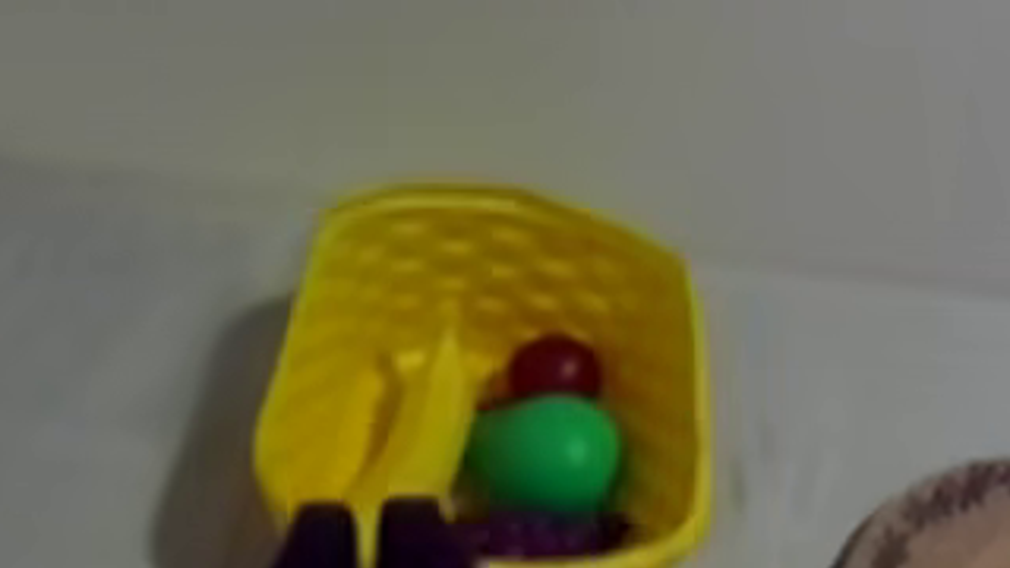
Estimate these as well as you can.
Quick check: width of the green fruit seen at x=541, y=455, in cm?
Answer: 7.6 cm
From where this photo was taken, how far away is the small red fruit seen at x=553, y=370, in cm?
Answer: 63.2 cm
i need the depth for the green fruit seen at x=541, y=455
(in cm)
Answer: 57.3 cm
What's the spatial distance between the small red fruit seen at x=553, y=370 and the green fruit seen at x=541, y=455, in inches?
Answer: 2.7 in
